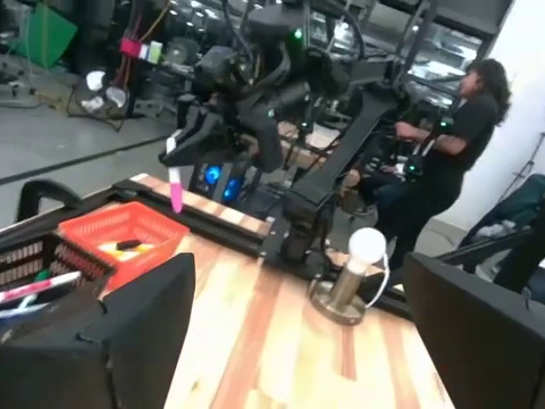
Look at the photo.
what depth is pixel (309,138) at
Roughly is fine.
Pixel (309,138) sits about 2059mm away.
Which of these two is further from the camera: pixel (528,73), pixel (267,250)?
I think pixel (528,73).
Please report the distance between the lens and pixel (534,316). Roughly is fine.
Somewhere near 68mm.
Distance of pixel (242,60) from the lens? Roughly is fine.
Roughly 413mm from the viewpoint.
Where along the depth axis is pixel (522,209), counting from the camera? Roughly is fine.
I'd estimate 2309mm.
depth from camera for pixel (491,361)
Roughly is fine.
Somewhere near 72mm.
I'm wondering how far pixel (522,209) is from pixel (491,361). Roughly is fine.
2711mm or so.
